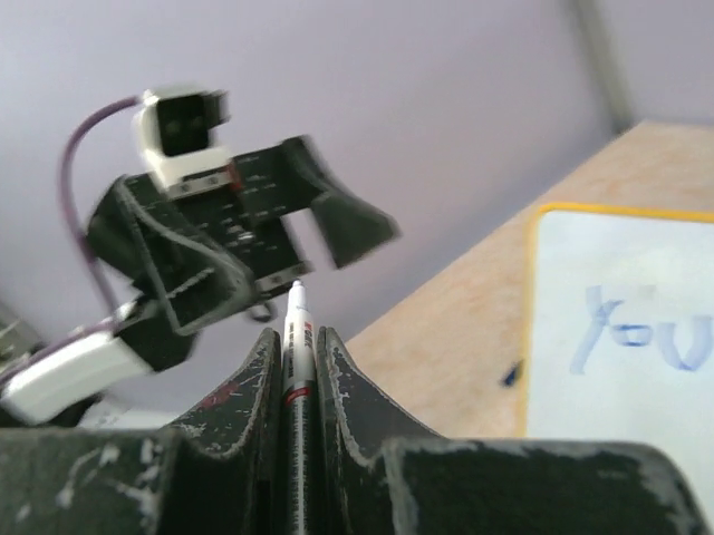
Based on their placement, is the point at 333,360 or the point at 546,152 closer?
the point at 333,360

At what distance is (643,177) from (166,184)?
0.72 metres

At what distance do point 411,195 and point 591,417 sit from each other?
517mm

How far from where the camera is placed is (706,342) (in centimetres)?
32.3

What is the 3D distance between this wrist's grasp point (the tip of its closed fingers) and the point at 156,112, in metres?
0.20

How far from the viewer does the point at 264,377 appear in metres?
0.10

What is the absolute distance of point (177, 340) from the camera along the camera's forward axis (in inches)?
16.33

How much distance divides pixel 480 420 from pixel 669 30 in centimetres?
62.1

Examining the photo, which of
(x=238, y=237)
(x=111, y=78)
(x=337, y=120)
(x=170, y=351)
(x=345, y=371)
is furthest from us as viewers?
(x=337, y=120)

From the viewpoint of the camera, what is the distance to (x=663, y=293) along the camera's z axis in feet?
1.13

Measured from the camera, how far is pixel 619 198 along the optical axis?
0.75 meters

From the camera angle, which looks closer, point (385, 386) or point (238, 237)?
point (238, 237)

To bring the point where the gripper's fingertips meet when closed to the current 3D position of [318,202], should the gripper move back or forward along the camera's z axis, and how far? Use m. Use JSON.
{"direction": "forward", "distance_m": 0.172}

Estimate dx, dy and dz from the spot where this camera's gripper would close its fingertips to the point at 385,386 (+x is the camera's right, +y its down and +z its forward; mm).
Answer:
(57, 153, 566)

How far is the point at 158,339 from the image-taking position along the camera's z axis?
0.41 m

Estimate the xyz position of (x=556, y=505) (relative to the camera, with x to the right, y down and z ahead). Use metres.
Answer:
(0.013, 0.015, 0.032)

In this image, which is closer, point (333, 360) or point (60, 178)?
point (333, 360)

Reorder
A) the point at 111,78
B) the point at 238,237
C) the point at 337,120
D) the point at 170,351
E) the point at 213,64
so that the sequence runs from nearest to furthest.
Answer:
the point at 238,237, the point at 170,351, the point at 111,78, the point at 213,64, the point at 337,120

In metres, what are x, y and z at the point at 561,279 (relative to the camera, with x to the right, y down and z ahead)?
(0.167, 0.010, 0.411)

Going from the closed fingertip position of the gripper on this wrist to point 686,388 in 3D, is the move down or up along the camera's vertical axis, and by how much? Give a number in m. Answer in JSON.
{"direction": "down", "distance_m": 0.059}

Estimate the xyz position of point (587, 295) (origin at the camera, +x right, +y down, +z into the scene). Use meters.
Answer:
(0.179, 0.022, 0.392)

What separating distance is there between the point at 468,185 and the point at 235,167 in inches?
24.44

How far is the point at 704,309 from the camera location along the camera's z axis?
0.32 m

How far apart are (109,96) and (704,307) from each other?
0.69 meters

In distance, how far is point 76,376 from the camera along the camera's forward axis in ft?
1.45

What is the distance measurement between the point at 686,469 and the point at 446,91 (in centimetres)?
62.9

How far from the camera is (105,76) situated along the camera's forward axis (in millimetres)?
626
